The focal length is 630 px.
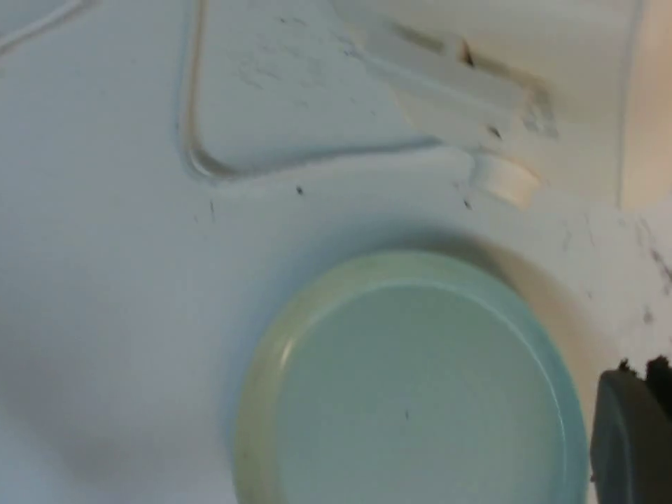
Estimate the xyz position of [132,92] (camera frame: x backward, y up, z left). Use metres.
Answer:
(-0.475, 0.114, 0.145)

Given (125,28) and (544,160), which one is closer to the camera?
(544,160)

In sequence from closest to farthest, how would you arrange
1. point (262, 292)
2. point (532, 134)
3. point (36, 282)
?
point (532, 134) < point (262, 292) < point (36, 282)

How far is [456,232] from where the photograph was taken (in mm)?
340

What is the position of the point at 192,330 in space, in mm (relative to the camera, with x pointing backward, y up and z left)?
(-411, -50, 90)

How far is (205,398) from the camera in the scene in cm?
39.7

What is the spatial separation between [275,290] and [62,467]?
0.194 metres

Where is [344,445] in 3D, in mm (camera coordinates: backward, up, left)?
(-336, -103, -4)

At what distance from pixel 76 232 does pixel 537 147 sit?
35.5 cm

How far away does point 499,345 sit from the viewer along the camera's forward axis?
30.2cm

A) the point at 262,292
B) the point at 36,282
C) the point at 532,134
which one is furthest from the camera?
the point at 36,282

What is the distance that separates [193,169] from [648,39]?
325mm

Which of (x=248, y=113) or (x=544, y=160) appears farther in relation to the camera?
(x=248, y=113)

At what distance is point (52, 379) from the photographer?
45.8 cm

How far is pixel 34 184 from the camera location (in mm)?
504

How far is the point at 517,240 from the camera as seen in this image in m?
0.330

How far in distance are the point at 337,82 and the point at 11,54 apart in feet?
0.999

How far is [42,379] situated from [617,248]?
38.8cm

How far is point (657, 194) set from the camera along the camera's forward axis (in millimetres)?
292

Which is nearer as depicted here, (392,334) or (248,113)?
(392,334)

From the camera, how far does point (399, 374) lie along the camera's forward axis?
327mm

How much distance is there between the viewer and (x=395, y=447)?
0.320 meters

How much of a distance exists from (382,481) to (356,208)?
15.1cm
